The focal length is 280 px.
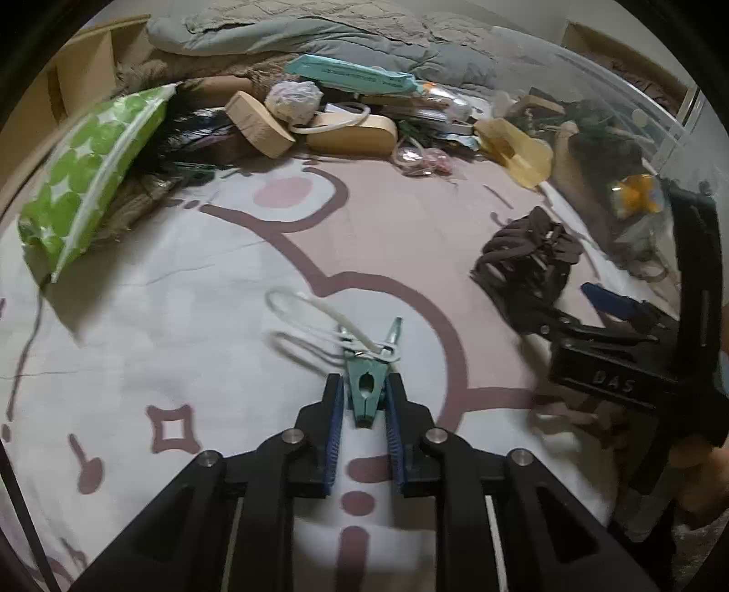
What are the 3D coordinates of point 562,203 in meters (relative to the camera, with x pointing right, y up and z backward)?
(0.253, 0.138, -0.269)

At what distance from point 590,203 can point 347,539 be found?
1.333 ft

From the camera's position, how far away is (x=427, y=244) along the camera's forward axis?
0.180 metres

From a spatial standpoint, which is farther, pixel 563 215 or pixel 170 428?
pixel 563 215

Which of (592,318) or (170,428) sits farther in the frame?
(592,318)

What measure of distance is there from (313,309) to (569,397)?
15.7 cm

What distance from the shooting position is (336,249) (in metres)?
0.167

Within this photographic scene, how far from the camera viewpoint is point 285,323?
0.449 ft

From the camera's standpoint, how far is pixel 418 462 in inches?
2.78

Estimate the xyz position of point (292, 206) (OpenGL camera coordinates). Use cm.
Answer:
(-5.0, 7.6, -18.7)

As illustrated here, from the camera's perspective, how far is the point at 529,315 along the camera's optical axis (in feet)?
0.458

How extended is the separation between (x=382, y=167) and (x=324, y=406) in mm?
219

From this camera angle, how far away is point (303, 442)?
74mm

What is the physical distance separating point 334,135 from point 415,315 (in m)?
0.191

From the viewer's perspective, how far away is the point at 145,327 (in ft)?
0.398

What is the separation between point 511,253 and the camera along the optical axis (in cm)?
14.7

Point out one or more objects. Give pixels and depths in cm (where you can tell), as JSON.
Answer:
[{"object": "green dotted pouch", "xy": [91, 169]}, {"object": "green clothespin", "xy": [367, 387], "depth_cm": 12.2}]

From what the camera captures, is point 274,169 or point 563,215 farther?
point 563,215
